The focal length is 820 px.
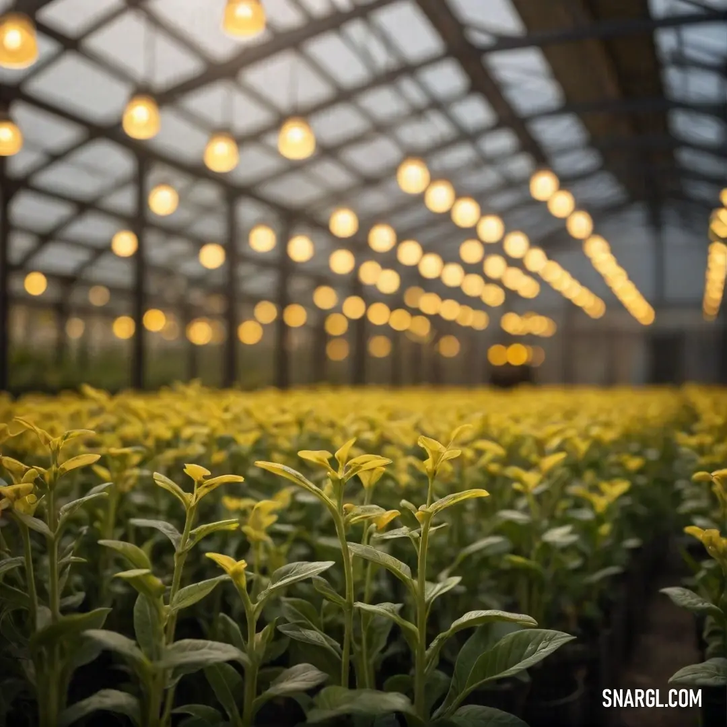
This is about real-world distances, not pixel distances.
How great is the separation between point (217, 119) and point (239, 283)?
770cm

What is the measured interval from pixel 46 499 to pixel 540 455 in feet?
5.50

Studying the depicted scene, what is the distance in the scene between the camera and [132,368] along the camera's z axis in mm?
9664

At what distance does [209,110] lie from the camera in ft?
37.1

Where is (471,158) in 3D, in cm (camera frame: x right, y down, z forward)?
(215, -408, 1631)

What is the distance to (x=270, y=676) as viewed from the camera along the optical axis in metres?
1.43

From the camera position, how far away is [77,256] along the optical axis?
13.6m

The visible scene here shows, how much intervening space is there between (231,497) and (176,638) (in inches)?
14.7

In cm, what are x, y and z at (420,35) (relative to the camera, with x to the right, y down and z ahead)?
(71, -408, 1020)

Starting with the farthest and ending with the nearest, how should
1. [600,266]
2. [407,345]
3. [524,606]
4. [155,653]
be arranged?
[407,345], [600,266], [524,606], [155,653]

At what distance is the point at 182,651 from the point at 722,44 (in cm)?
1139

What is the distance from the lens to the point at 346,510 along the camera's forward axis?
1377mm

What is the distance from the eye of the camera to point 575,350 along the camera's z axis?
3070cm

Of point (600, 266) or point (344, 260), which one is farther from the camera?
point (600, 266)

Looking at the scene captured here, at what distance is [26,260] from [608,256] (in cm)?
1042

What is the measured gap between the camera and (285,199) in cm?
1518

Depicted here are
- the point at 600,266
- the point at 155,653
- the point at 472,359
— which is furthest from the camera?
the point at 472,359

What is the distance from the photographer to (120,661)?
1.77 meters

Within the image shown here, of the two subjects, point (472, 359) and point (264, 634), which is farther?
point (472, 359)

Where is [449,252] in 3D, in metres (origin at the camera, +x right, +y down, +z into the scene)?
(2.58, -3.33, 24.64)

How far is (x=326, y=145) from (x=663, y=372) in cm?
2034

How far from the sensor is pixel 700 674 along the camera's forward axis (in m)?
1.37

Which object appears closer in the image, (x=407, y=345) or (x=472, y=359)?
(x=407, y=345)
